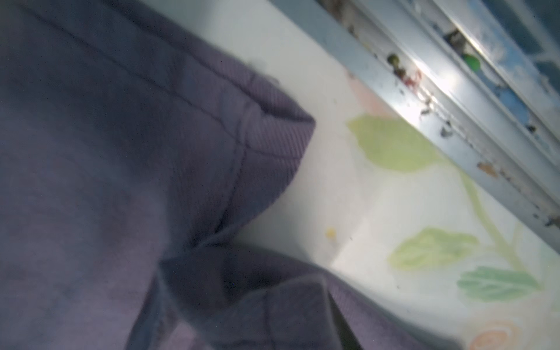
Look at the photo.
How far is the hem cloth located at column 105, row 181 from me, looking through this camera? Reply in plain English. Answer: That's 3.1 inches.
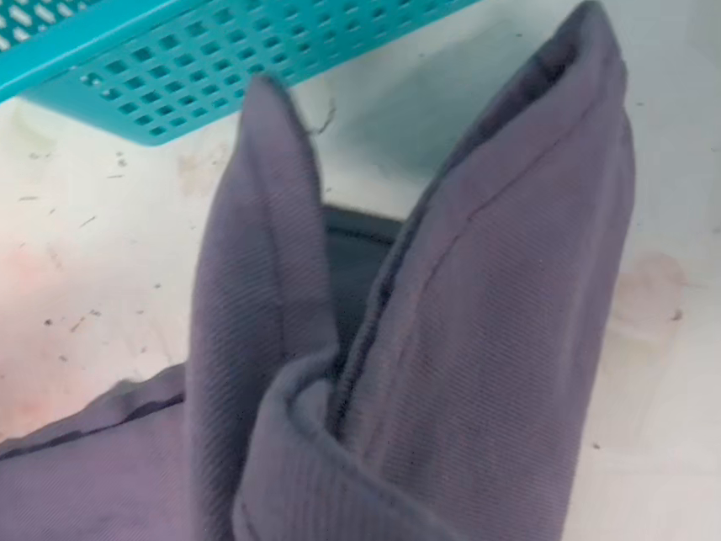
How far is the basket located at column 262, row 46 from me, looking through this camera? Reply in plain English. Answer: That's 9.4 inches.
